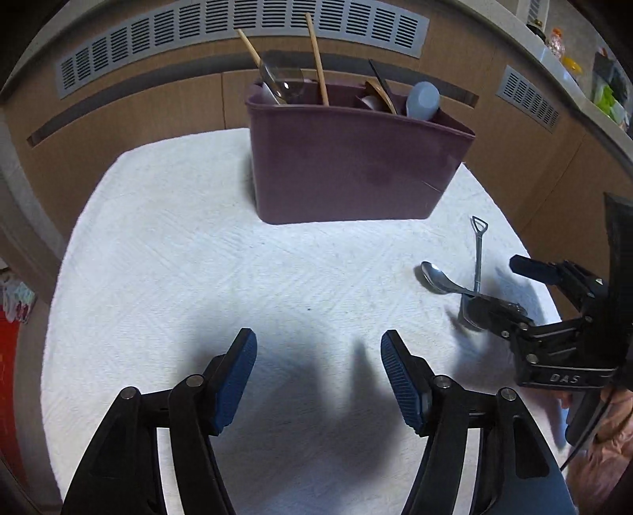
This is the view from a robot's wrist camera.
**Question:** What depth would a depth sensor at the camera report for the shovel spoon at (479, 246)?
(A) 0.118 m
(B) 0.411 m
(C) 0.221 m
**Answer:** C

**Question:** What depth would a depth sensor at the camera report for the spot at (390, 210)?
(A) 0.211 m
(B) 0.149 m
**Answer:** A

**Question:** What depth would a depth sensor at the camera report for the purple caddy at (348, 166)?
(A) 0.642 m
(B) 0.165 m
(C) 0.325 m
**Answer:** B

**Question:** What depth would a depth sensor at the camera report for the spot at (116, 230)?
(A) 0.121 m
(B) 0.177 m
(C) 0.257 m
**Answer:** B

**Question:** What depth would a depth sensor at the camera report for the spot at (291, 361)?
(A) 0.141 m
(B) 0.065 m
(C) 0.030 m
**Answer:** A

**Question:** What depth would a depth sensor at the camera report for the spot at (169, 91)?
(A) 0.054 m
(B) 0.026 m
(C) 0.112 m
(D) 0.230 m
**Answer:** D

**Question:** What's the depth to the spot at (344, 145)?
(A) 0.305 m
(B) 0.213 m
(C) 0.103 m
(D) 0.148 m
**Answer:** D

